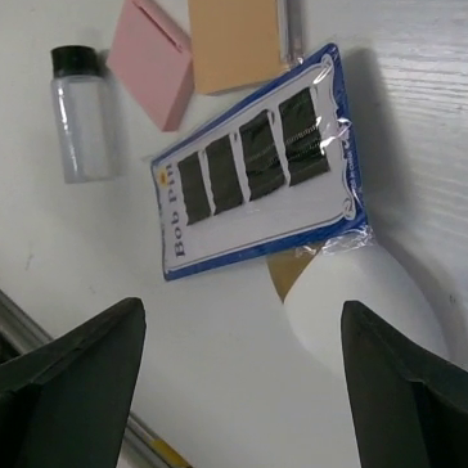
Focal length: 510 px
Question: Tell me how much farther the gripper must advance to line up with the black cap.
Options: 22.7 cm | 11.1 cm
Answer: 22.7 cm

Question: Left of the end effector or right of it, where's the black cap?
Options: left | right
Answer: left

